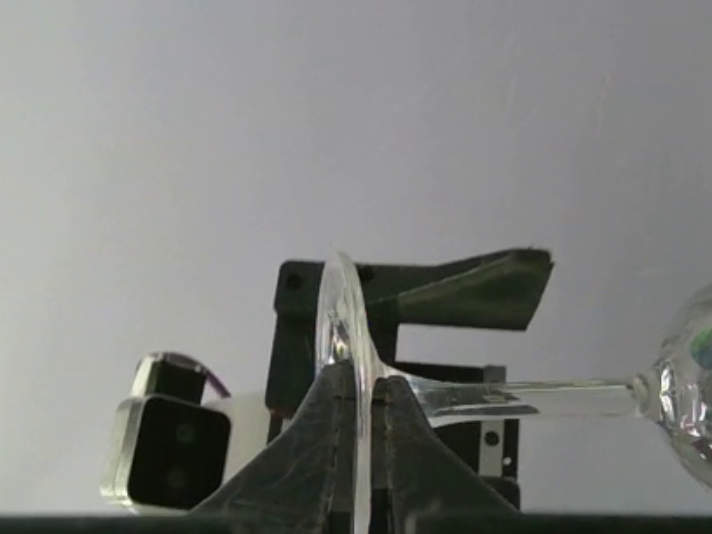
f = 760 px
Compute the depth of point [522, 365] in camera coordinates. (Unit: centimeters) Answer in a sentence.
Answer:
Point [522, 365] sits 78.4 centimeters from the camera.
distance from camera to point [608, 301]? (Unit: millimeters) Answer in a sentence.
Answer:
The estimated depth of point [608, 301] from the camera is 769 millimeters.
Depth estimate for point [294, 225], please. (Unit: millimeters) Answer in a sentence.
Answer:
Measured from the camera, point [294, 225] is 754 millimeters away.
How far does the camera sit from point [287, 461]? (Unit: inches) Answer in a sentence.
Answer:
From the viewpoint of this photo, point [287, 461] is 3.7 inches away.
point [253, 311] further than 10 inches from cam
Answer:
yes
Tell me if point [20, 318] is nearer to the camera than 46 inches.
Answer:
yes
